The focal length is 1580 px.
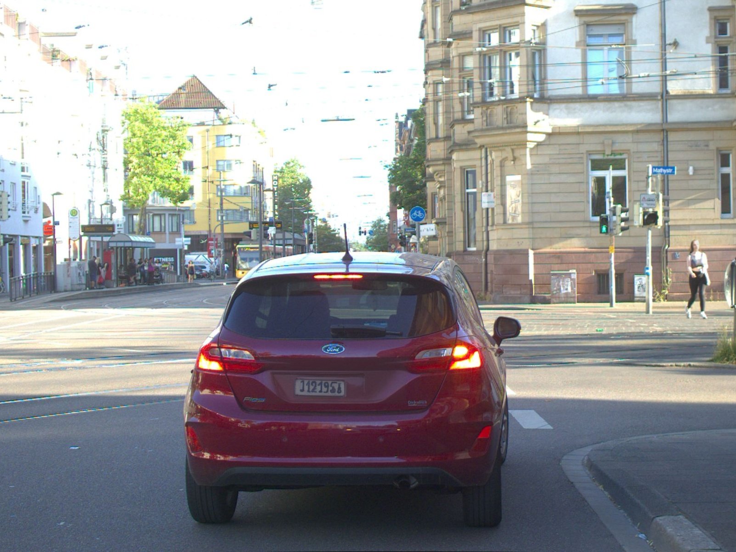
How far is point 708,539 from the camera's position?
7640mm

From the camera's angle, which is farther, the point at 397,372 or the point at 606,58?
the point at 606,58

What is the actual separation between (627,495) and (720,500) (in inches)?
31.5

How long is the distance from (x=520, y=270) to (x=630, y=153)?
5020 millimetres

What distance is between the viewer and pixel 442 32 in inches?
2627

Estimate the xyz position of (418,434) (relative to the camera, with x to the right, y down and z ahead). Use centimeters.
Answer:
(24, 76, 763)

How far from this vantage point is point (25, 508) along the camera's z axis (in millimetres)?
9297

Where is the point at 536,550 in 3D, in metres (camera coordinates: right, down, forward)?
(0.85, 1.38, 7.97)

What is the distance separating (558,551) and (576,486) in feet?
7.27

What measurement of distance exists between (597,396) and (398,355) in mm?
9006

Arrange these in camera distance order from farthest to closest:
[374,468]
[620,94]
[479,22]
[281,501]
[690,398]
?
[479,22], [620,94], [690,398], [281,501], [374,468]

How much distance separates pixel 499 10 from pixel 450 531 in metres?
42.7

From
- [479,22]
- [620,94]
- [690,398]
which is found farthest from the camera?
[479,22]

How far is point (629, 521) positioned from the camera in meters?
8.83

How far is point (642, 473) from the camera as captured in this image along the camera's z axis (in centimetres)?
1020

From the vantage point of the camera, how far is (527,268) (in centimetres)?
4979

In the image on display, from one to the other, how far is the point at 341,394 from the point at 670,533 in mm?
1827

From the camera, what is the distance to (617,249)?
161 ft

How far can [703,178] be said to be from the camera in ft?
159

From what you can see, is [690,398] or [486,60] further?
[486,60]

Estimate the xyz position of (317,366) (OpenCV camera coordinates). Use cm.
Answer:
(-25, 44, 771)

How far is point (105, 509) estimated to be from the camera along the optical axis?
9.19 metres

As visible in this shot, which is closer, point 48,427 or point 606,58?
point 48,427
